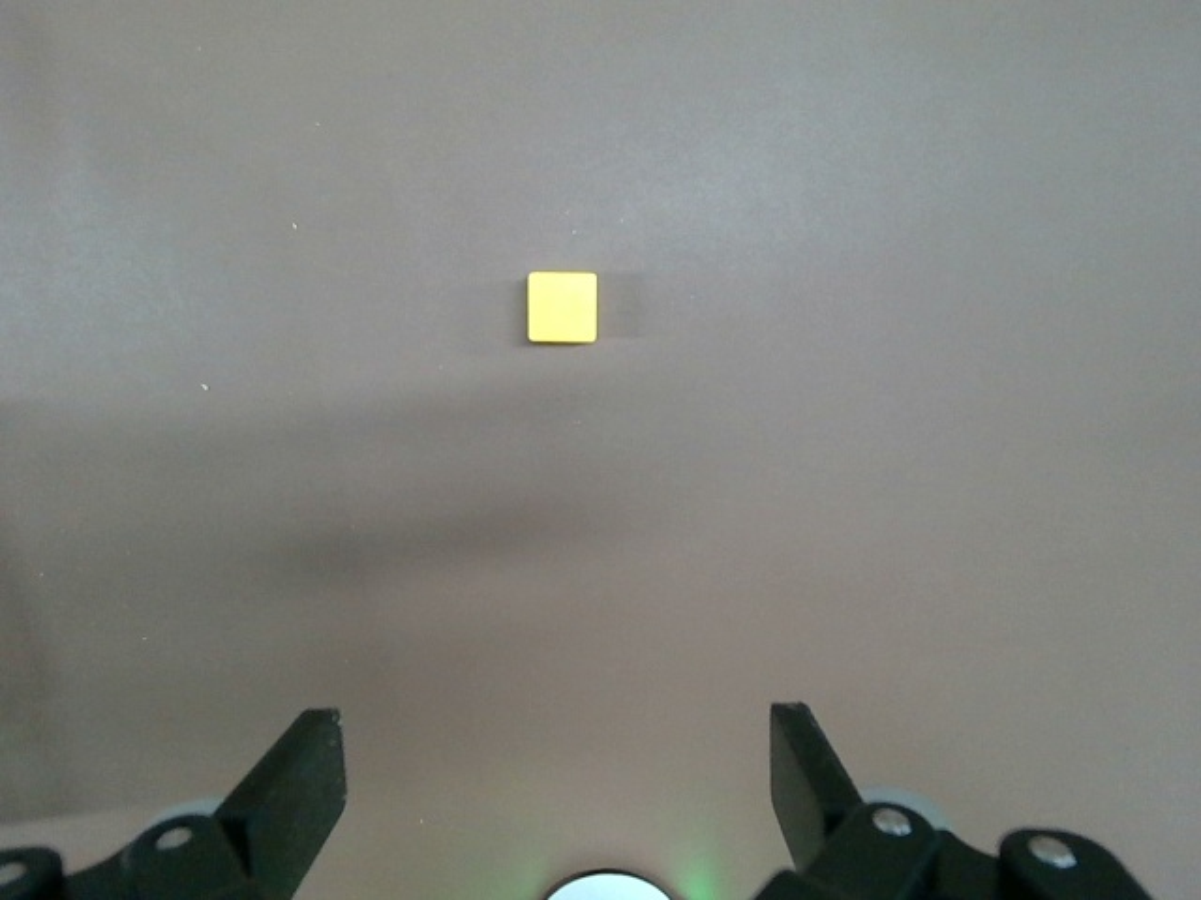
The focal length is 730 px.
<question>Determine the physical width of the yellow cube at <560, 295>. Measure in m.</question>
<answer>I'd estimate 0.051 m.</answer>
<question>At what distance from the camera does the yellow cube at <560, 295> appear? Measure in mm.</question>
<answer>545 mm or so.</answer>
